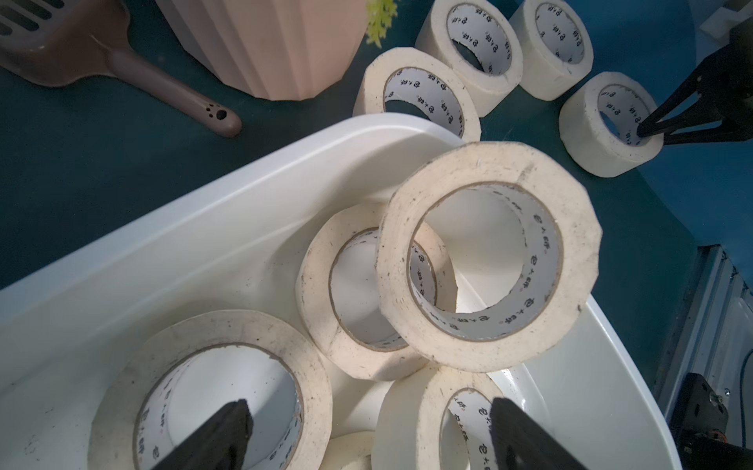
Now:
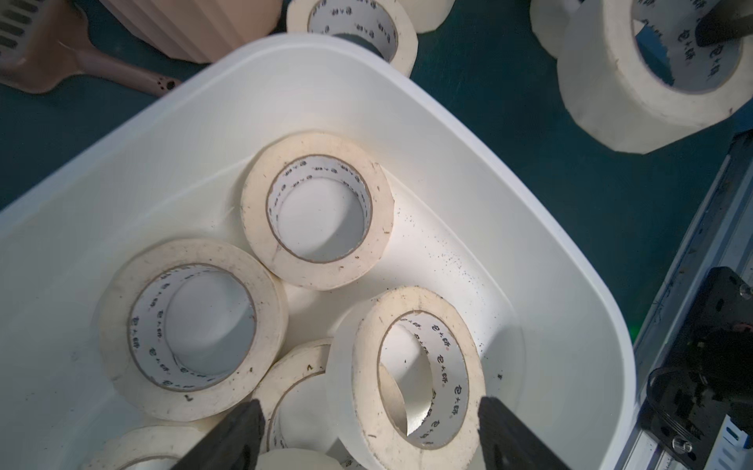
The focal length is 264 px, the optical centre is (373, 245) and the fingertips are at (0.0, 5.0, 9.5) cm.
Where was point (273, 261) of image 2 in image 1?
[331, 345]
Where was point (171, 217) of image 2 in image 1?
[210, 278]
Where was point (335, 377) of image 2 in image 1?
out of view
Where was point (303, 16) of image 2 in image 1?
[381, 82]
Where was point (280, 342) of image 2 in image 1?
[325, 450]
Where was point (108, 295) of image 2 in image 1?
[118, 379]
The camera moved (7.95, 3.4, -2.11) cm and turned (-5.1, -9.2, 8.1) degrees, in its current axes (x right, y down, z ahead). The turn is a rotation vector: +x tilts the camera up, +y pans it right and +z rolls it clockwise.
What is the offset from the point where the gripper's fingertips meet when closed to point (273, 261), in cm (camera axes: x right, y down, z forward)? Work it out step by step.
Match in image 1: (331, 345)
Lens distortion: small
With the camera's turn undone = (331, 345) rotated by (5.1, 9.2, -8.1) degrees = (387, 320)
Shift in x = 387 - 273 = 114 px
Pixels from centre = 387 - 373 = 14 px
Depth = (focal length * move right - pixels from centre * move ahead) / shift = (264 * 7.95 - 14 * (-2.11)) / 114 = (2098.8 - (-29.54)) / 114 = 2128.34 / 114 = 18.7 cm
Right of the camera: about -7.0 cm
Down from the camera: about 1.0 cm
From the fingertips = (right, down, depth) - fingertips = (-7.0, 1.0, 18.7) - (0.0, 5.0, 9.5) = (-7.0, -4.0, 9.2) cm
Between the fingers? no
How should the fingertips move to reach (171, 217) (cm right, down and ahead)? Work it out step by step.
Match in image 1: (210, 278)
Lens distortion: small
With the camera's turn undone = (210, 278) rotated by (5.1, 9.2, -8.1) degrees = (269, 271)
Shift in x = 269 - 171 = 98 px
Pixels from centre = 269 - 373 = -104 px
Depth = (focal length * move right - pixels from centre * move ahead) / shift = (264 * 7.95 - (-104) * (-2.11)) / 98 = (2098.8 - 219.44) / 98 = 1879.36 / 98 = 19.2 cm
Right of the camera = (x - centre x) * depth / focal length = (171 - 373) * 19.2 / 264 = -14.7 cm
Down from the camera = (y - centre y) * depth / focal length = (217 - 245) * 19.2 / 264 = -2.0 cm
From the fingertips = (right, down, depth) - fingertips = (-14.7, -2.0, 19.2) - (0.0, 5.0, 9.5) = (-14.7, -7.0, 9.7) cm
Between the fingers? no
